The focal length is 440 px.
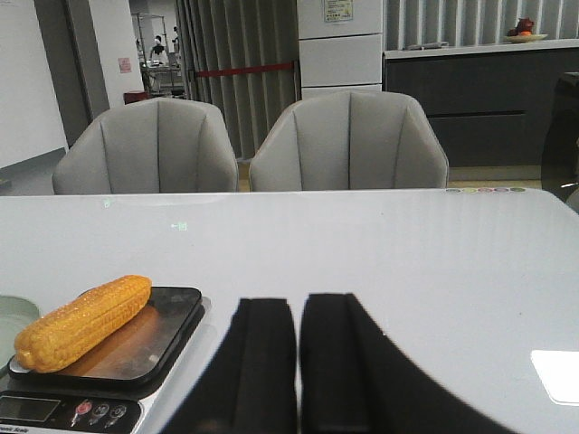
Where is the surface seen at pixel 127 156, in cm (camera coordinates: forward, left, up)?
(124.4, 44.4, 13.8)

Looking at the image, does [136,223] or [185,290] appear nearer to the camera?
[185,290]

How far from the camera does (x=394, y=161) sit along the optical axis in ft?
3.647

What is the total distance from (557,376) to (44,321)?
1.394ft

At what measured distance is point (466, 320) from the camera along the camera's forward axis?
45.6 cm

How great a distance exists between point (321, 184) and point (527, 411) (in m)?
0.869

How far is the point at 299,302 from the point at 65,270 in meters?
0.351

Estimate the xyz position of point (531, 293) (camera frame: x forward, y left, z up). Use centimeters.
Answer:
(49.4, -26.9, -9.6)

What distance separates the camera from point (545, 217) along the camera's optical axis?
27.16 inches

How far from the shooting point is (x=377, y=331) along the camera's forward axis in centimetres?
10.0

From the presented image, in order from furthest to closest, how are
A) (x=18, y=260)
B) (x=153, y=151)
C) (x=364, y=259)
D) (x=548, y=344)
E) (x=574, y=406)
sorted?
(x=153, y=151) → (x=18, y=260) → (x=364, y=259) → (x=548, y=344) → (x=574, y=406)

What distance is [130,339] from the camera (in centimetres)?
40.1

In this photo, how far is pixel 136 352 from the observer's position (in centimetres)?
38.2

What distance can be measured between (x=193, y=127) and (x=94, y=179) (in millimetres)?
301

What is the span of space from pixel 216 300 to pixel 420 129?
2.371ft

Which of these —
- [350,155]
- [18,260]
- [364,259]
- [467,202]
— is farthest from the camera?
[350,155]

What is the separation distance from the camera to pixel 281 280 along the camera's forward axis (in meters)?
0.560

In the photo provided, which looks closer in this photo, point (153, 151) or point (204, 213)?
point (204, 213)

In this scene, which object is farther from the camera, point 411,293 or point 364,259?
point 364,259

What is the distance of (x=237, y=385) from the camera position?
3.24 inches

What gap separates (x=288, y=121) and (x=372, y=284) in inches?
28.20

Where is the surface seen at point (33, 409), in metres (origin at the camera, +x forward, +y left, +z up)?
(0.348, 0.196, -0.157)

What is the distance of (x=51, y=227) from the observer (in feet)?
2.643
